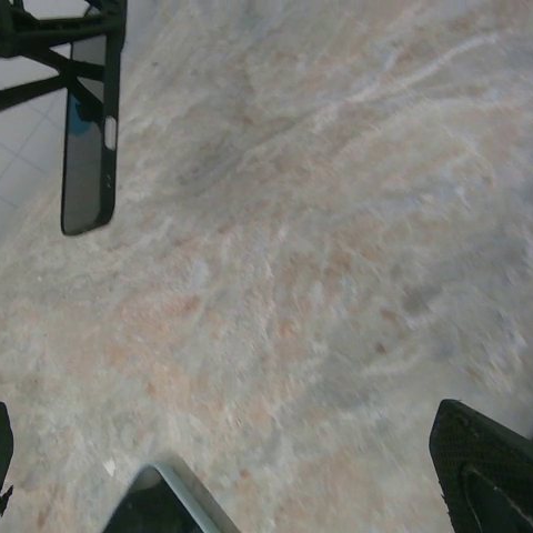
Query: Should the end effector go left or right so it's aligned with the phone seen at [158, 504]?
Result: Left.
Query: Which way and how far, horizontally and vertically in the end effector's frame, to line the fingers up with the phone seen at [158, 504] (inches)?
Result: Left by 1.3 inches, down by 5.7 inches.
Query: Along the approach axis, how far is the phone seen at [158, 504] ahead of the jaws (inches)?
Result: Approximately 3.2 inches.
